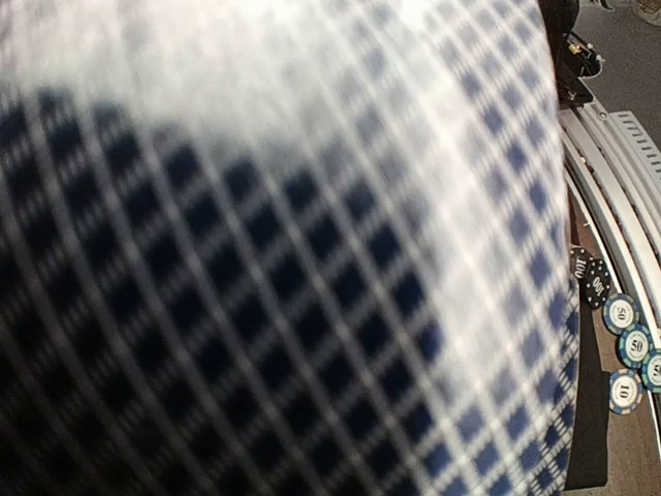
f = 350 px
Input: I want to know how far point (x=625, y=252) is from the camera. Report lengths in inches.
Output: around 10 inches
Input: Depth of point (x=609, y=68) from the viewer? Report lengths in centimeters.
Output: around 34 centimeters
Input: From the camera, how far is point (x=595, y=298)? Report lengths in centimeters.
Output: around 25 centimeters
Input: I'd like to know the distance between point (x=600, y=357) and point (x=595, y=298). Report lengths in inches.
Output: around 2 inches
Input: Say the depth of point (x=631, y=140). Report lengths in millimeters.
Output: around 298 millimeters
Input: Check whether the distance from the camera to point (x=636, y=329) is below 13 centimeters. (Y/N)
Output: N
